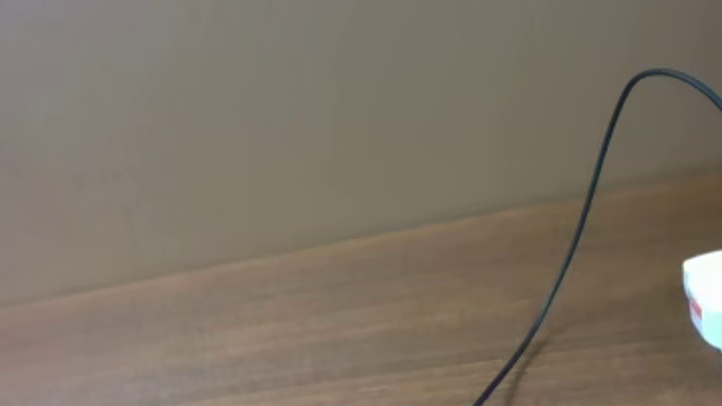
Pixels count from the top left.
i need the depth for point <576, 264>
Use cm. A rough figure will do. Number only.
49
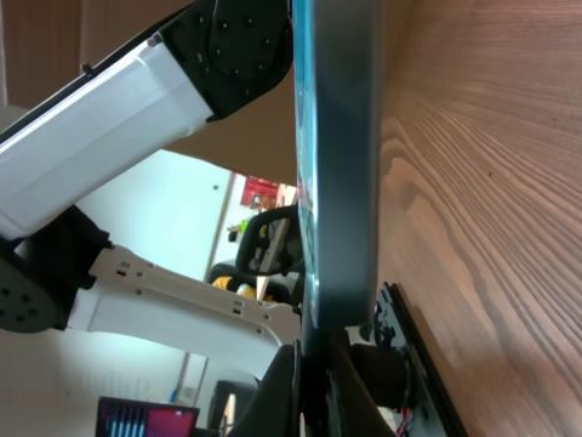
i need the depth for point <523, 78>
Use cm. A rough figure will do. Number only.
39
